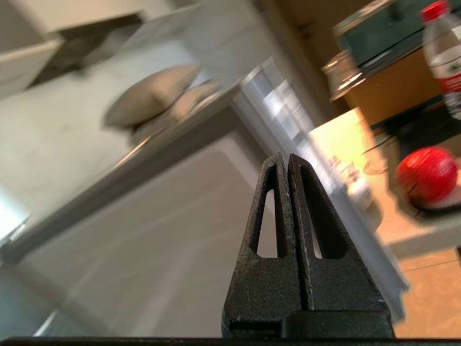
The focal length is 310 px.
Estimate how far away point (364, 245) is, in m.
0.39
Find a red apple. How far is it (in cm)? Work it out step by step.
Pixel: (426, 172)
Endpoints: (413, 152), (444, 196)
Size in the image = √((444 - 413)² + (196 - 152)²) = 54 px
Real size ≈ 7.6 cm
Distance = focal length × real size / size in the image = 310 × 7.6 / 54 = 43.6 cm
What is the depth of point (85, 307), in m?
0.58
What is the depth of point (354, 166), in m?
0.72
